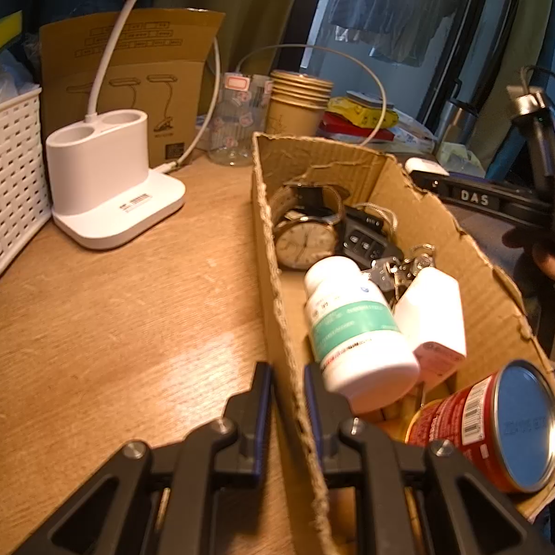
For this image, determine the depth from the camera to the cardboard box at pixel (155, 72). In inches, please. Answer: It's 6.9 inches away.
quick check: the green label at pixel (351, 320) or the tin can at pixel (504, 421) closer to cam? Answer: That would be the tin can.
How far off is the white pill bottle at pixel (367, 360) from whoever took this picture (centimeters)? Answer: Its depth is about 10.5 centimeters.
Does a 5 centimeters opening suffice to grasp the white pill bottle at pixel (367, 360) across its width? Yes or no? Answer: yes
